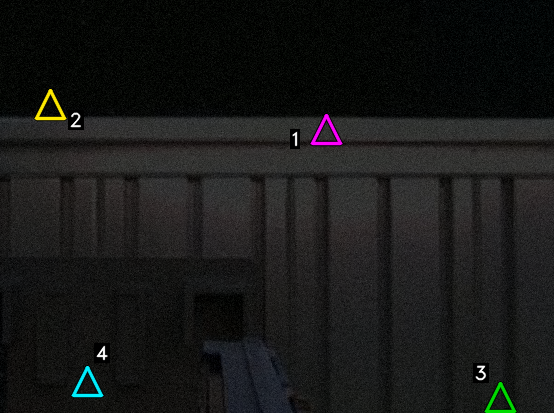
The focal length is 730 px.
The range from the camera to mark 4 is 43.2 centimetres.
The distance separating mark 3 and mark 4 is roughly 25.8 centimetres.
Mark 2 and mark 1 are 89.0 centimetres apart.
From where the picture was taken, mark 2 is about 123.5 centimetres away.
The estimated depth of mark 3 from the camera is 47.3 centimetres.
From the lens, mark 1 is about 46.3 centimetres away.
